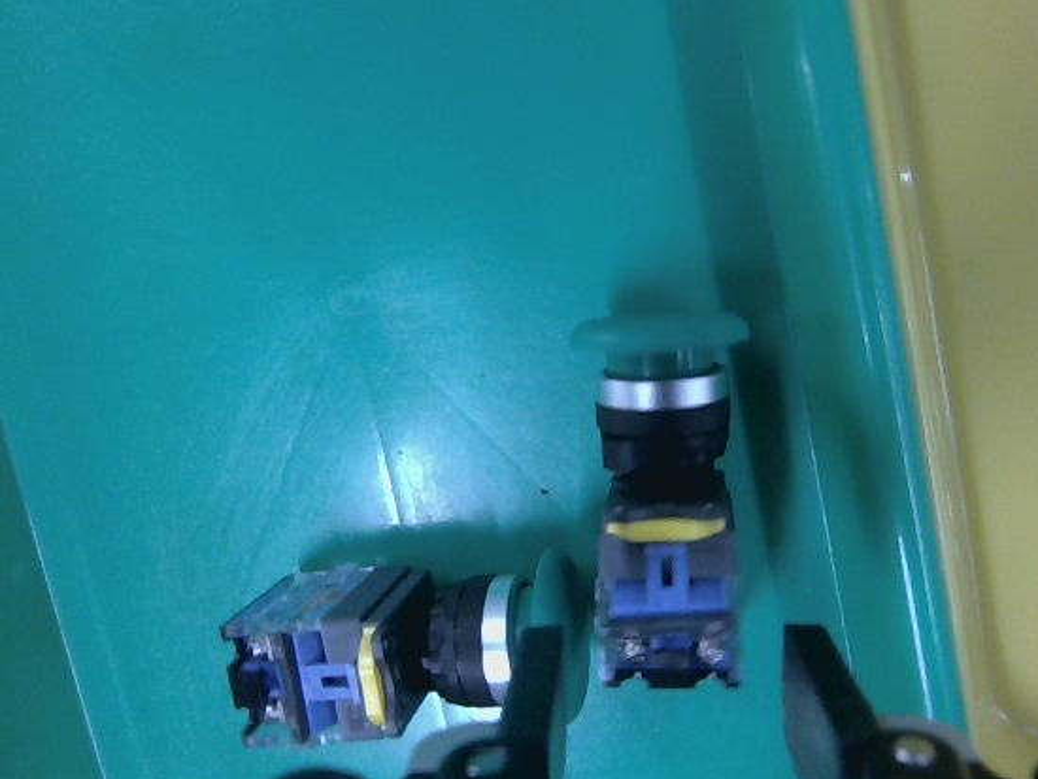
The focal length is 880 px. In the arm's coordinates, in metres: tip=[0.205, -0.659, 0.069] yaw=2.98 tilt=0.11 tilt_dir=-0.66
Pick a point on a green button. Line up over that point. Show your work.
Green button: pixel (661, 515)
Where the gripper would land: (675, 632)
Error right in the image ≈ -0.002 m
Error up in the image ≈ 0.025 m
Image right, in the arm's axes = (cos(yaw), sin(yaw)) = (cos(2.98), sin(2.98)) = (-0.987, 0.161)
Image up, in the arm's axes = (-sin(yaw), cos(yaw)) = (-0.161, -0.987)
Move = error right · image right + error up · image up = -0.002 · (-0.987, 0.161) + 0.025 · (-0.161, -0.987) = (-0.002, -0.025) m
Target = tip + move = (0.205, -0.659) + (-0.002, -0.025) = (0.203, -0.684) m
Distance to move = √((-0.002)² + (-0.025)²) = 0.025 m
Lined up to begin with (within 0.02 m)? 0.025 ≥ 0.02, so no
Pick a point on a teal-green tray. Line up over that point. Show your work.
Teal-green tray: pixel (284, 134)
Where the gripper would land: (675, 632)
Error right in the image ≈ -0.095 m
Error up in the image ≈ 0.113 m
Image right, in the arm's axes = (cos(yaw), sin(yaw)) = (cos(2.98), sin(2.98)) = (-0.987, 0.161)
Image up, in the arm's axes = (-sin(yaw), cos(yaw)) = (-0.161, -0.987)
Move = error right · image right + error up · image up = -0.095 · (-0.987, 0.161) + 0.113 · (-0.161, -0.987) = (0.076, -0.127) m
Target = tip + move = (0.205, -0.659) + (0.076, -0.127) = (0.281, -0.786) m
Distance to move = √(0.076² + (-0.127)²) = 0.148 m
Lined up to begin with (within 0.02 m)? 0.148 ≥ 0.02, so no
